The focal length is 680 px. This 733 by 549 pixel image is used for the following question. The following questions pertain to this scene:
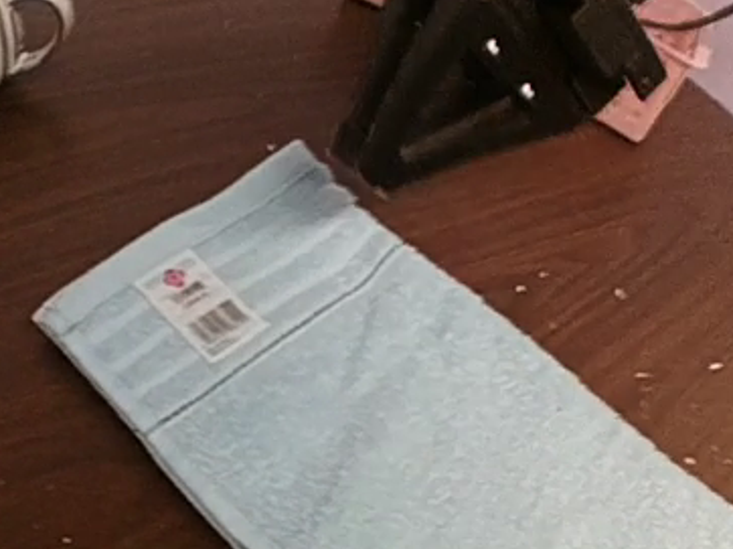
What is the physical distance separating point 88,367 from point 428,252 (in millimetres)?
175

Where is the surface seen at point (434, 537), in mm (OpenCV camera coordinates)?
(26, 94, 233)

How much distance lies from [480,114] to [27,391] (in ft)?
0.630

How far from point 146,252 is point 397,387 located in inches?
4.59

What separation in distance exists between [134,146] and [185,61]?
10.0 cm

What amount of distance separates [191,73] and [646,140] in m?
0.350

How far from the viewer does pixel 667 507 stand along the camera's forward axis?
0.269m

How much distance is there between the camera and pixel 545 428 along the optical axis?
278mm

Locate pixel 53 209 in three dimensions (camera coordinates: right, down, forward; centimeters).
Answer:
(-14.6, -3.4, 29.7)

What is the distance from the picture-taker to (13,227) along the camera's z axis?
0.928 feet

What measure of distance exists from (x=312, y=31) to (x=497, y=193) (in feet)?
0.640

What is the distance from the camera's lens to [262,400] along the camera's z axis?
0.249m

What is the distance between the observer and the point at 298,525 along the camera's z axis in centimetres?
21.9

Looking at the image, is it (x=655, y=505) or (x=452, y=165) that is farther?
(x=655, y=505)

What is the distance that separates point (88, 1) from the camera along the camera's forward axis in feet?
1.478

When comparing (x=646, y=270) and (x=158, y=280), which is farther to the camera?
(x=646, y=270)

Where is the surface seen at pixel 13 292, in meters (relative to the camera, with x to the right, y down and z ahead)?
(-0.147, 0.004, 0.258)

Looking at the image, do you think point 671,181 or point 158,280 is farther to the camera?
point 671,181

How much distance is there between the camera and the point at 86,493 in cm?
20.9

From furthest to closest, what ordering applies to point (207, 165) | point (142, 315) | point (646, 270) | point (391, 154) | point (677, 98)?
point (677, 98) → point (646, 270) → point (207, 165) → point (142, 315) → point (391, 154)

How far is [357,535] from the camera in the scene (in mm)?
223

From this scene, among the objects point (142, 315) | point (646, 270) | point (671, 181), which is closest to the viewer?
point (142, 315)

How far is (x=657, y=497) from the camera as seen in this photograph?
0.893ft
